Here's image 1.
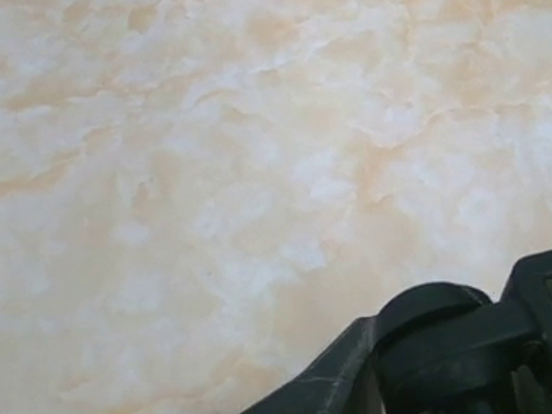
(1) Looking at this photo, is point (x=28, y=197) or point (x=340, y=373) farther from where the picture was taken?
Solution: point (x=28, y=197)
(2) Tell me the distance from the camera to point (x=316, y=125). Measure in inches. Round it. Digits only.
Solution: 14
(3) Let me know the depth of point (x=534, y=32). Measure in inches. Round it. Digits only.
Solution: 14
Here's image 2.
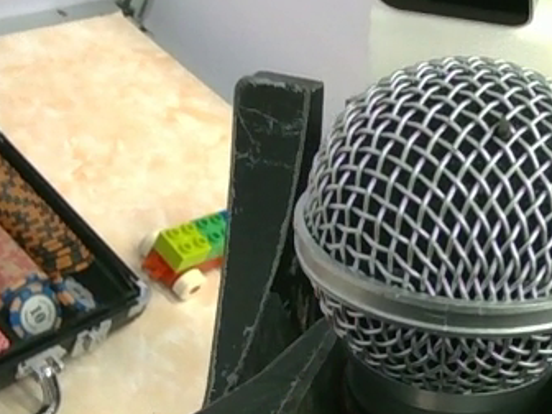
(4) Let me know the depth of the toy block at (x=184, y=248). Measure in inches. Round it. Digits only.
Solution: 24
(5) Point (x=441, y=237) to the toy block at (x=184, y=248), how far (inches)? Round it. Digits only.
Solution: 21
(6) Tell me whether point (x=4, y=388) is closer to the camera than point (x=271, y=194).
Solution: No
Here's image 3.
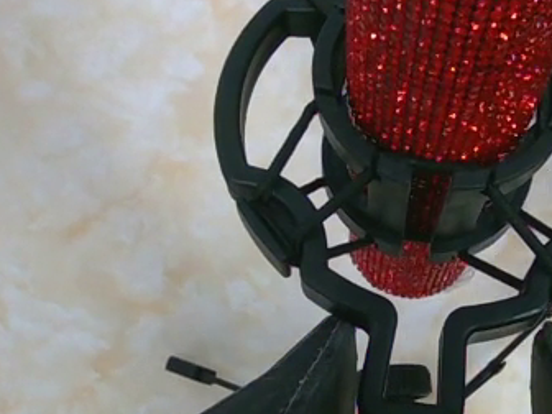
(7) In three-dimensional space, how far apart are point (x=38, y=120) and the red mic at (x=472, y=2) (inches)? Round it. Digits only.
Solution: 14
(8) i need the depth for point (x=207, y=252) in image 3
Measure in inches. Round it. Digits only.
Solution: 15
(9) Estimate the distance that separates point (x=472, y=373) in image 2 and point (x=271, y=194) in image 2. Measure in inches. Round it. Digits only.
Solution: 4
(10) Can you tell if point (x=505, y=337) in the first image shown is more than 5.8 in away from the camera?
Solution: No
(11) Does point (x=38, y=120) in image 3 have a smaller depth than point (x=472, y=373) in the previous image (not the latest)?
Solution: No
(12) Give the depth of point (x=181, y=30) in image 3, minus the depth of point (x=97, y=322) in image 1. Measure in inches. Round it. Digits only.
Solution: 4
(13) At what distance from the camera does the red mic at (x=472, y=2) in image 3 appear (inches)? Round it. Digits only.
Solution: 4
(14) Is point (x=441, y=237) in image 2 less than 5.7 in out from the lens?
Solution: Yes
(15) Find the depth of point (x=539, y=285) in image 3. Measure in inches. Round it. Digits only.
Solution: 5
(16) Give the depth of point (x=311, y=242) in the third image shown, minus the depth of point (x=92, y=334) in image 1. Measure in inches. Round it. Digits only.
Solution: -7
